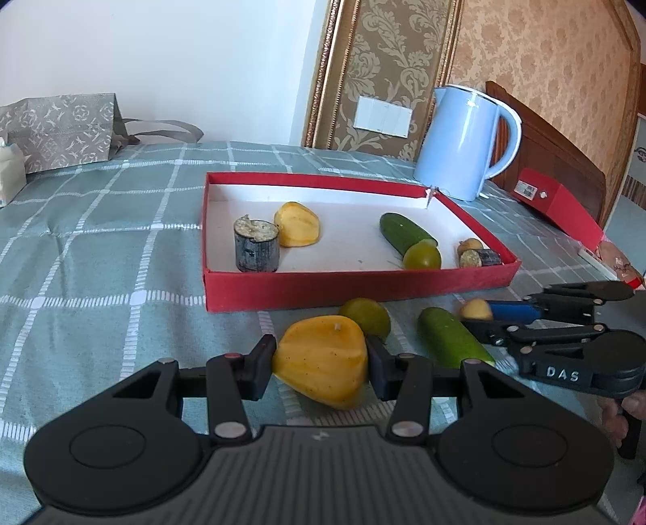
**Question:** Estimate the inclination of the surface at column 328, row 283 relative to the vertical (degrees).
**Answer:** 4

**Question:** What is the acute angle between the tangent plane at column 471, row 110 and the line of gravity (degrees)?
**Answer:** 3

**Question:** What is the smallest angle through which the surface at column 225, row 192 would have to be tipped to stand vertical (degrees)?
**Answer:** 18

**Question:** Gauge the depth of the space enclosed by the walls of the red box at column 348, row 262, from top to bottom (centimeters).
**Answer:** 3.0

